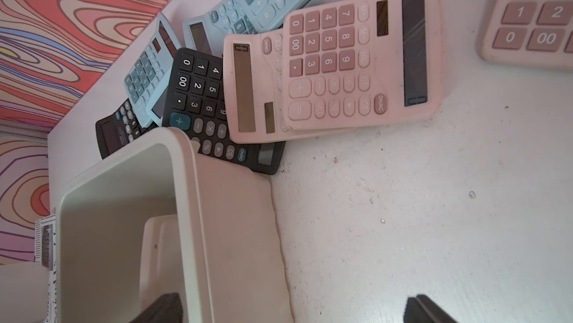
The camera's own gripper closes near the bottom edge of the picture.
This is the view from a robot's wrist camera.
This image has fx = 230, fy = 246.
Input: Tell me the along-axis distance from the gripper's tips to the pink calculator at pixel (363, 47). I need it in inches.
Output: 7.5 in
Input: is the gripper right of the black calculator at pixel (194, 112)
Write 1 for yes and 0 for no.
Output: 1
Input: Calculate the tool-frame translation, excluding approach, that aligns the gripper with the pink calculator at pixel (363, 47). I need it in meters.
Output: right 0.061 m, up 0.090 m
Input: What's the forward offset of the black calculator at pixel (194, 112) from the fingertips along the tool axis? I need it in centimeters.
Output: 22.3 cm
